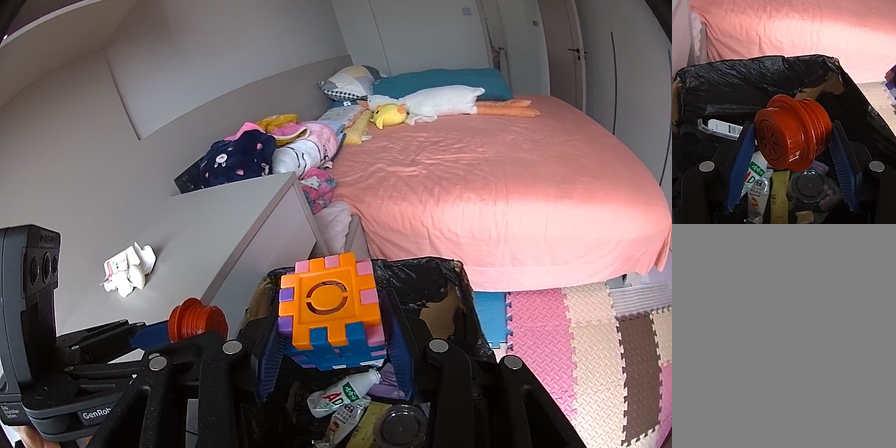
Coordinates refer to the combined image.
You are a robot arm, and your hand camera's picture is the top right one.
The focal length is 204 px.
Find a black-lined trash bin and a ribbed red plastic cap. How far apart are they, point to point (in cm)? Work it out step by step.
Black-lined trash bin: pixel (758, 76), depth: about 36.9 cm
Ribbed red plastic cap: pixel (792, 132), depth: about 9.5 cm
Difference across the image: about 7.0 cm
Depth difference = 36.9 - 9.5 = 27.4 cm
Straight-line distance = sqrt(difference across the image^2 + depth difference^2) = sqrt(7.0^2 + 27.4^2) = 28.3 cm
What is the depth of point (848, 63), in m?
1.088
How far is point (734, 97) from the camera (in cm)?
38.3
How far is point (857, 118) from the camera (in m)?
0.363
